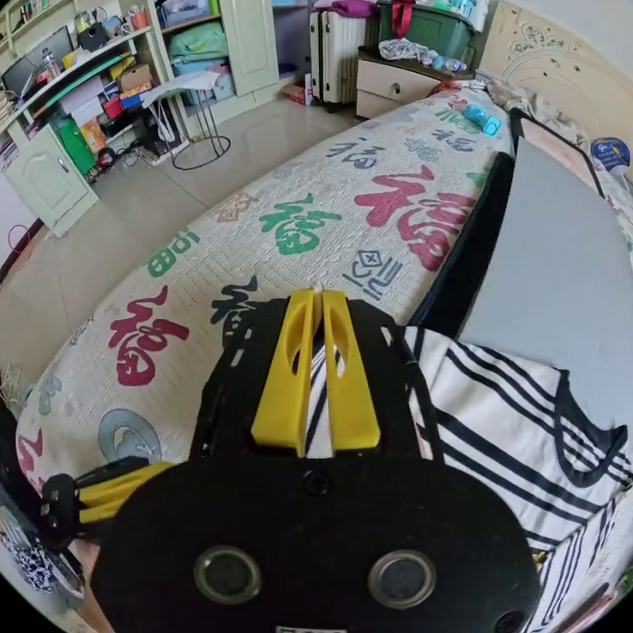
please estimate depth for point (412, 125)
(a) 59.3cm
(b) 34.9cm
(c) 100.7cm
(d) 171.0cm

a

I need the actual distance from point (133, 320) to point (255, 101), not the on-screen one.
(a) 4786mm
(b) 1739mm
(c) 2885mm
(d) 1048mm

c

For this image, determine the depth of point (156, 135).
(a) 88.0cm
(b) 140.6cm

b

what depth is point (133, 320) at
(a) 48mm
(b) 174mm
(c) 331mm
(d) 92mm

c

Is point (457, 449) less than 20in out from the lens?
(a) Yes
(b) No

a

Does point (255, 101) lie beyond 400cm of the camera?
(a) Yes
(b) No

b

